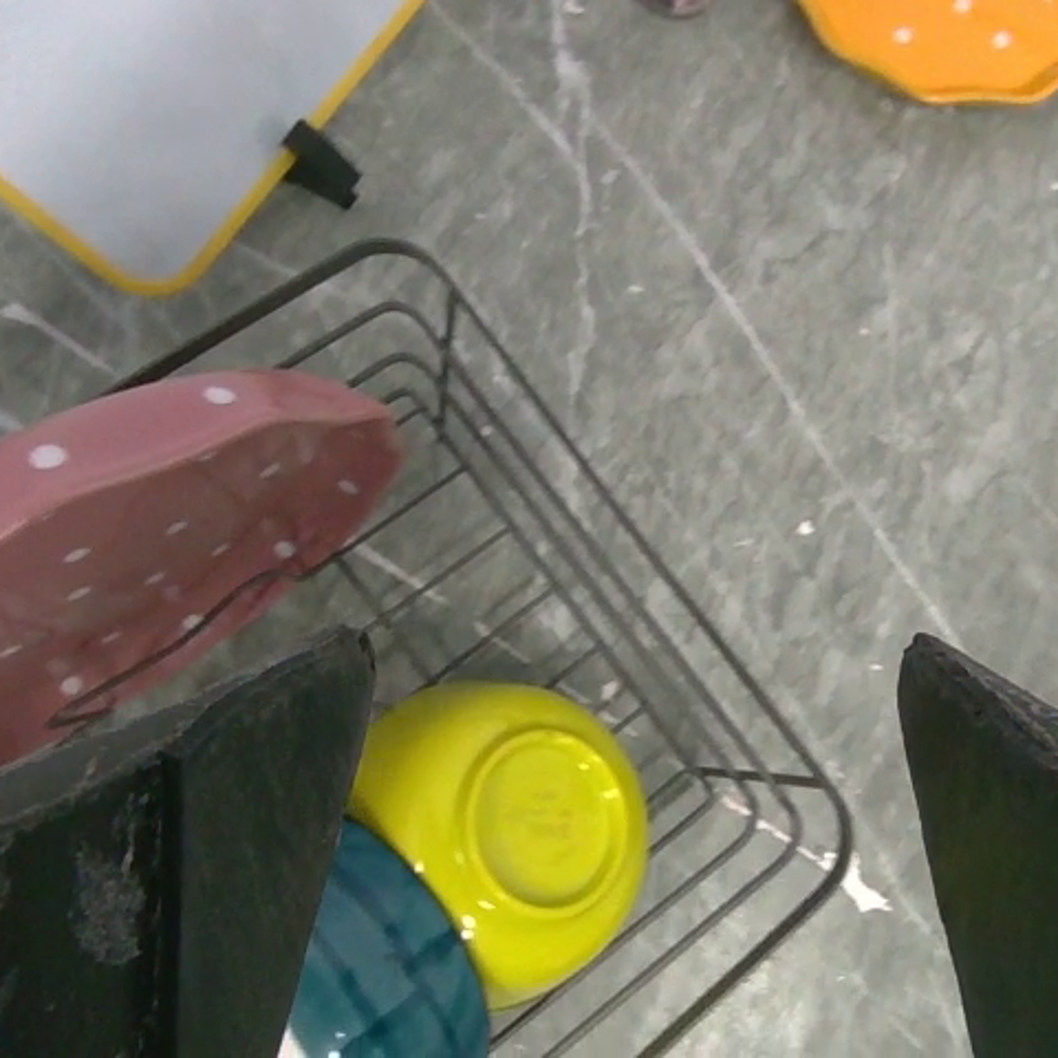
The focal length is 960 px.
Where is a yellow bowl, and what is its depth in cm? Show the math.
Pixel: (499, 799)
Edge pixels: (421, 692), (605, 943)
Span in pixels = sqrt((605 - 421)**2 + (943 - 692)**2) = 311 px
Physical span ~ 10.1 cm
Depth = focal length * physical span / span in pixels = 960 * 10.1 / 311 = 31.2 cm
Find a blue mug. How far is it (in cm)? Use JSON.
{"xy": [389, 992], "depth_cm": 25.6}
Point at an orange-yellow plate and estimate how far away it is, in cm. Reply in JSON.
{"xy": [955, 49], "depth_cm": 46.3}
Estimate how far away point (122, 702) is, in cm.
35.5
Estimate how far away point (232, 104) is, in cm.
35.9
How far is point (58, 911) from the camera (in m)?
0.07
